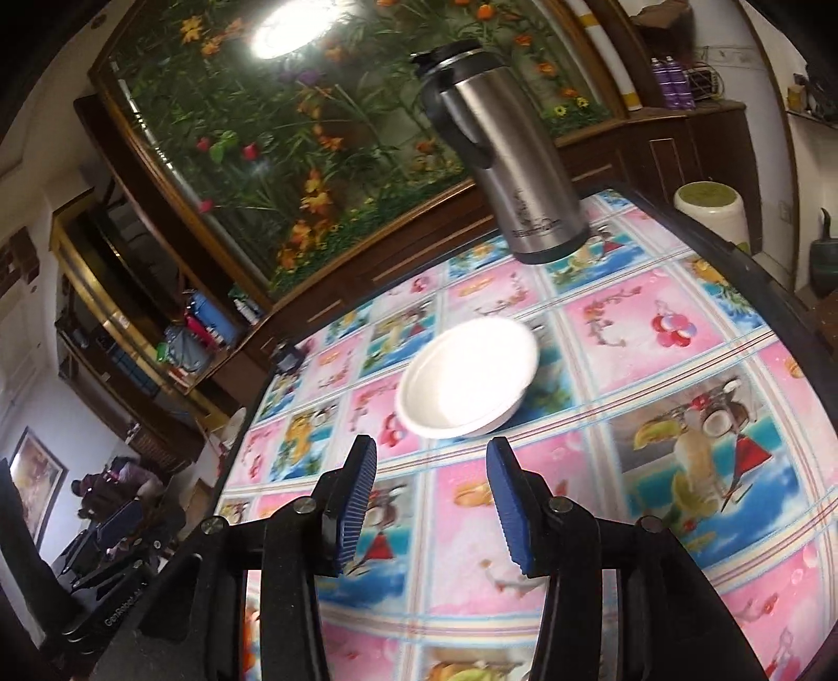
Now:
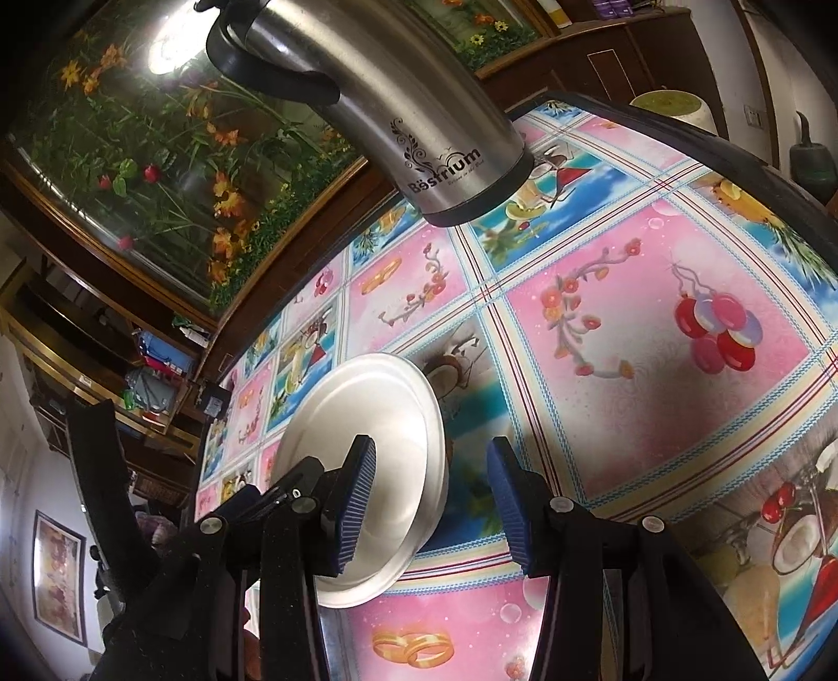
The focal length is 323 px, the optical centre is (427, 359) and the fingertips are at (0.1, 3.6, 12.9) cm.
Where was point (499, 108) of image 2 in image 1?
[573, 187]
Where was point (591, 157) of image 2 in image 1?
[627, 236]
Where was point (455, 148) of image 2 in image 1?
[547, 215]
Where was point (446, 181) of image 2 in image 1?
[536, 235]
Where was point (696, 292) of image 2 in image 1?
[665, 312]
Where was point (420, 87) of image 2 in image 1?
[533, 169]
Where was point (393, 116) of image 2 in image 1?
[516, 186]
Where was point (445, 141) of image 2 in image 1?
[542, 209]
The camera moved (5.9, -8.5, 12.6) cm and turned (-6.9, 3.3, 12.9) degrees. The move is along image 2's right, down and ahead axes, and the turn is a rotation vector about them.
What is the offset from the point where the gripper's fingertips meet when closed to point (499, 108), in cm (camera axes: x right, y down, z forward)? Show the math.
Match in image 1: (573, 187)
Lens distortion: too large to triangulate
Estimated depth ≈ 20.5 cm
Right of the camera ≈ 6.1 cm
Down from the camera ≈ -21.1 cm
From the fingertips = (right, down, depth) − fingertips = (6.1, -21.1, 20.5) − (0.1, 3.6, 12.9) = (6.0, -24.7, 7.6) cm
Would the fingertips close on that exact spot? no
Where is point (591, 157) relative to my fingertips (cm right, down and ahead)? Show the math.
Match in image 1: (627, 236)
Lens distortion: too large to triangulate
Estimated depth ≈ 19.6 cm
Right of the camera ≈ 13.2 cm
Down from the camera ≈ -16.2 cm
From the fingertips = (right, down, depth) − fingertips = (13.2, -16.2, 19.6) − (0.1, 3.6, 12.9) = (13.1, -19.8, 6.7) cm
Would the fingertips close on that exact spot? no
